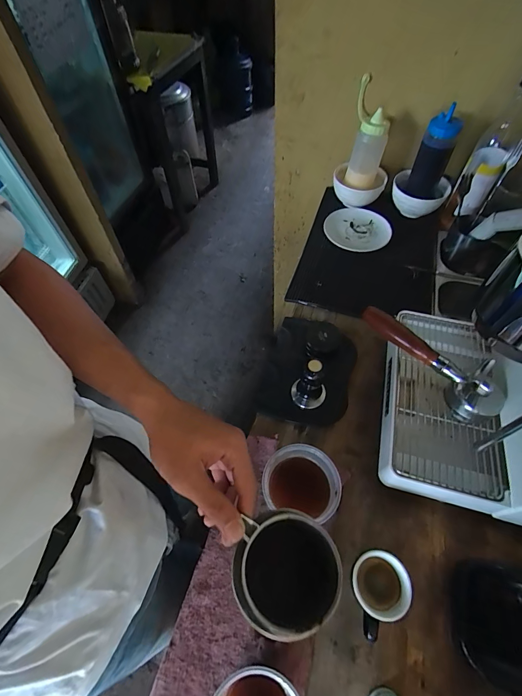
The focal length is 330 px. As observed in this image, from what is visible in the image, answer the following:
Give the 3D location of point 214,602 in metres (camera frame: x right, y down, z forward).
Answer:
(-0.056, 0.310, 0.400)

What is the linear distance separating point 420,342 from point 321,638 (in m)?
0.396

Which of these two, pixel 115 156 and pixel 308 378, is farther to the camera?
pixel 115 156

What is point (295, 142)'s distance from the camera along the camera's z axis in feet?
2.744

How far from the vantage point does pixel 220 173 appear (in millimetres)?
2214

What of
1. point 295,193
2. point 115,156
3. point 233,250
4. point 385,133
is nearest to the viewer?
point 385,133

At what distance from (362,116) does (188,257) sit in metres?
1.277

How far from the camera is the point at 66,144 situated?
104.4 centimetres

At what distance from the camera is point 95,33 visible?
116.9 cm

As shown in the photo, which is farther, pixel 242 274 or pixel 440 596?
pixel 242 274

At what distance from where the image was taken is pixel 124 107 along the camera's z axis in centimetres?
141.1

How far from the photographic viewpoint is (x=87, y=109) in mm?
1345

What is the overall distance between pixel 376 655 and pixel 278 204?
1.031 m

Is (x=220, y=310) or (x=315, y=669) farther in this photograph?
(x=220, y=310)

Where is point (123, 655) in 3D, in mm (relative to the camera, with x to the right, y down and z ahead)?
(-144, 321, 344)

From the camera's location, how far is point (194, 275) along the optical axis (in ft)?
5.916

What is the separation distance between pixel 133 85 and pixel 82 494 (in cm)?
163.8

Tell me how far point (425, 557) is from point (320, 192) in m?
0.896

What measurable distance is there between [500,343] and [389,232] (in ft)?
1.696

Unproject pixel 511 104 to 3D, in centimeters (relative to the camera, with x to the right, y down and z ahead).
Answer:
(48.5, -47.2, 63.8)

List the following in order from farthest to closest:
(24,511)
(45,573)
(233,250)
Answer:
(233,250)
(45,573)
(24,511)

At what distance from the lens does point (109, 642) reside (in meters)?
0.310

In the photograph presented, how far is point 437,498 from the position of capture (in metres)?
0.425
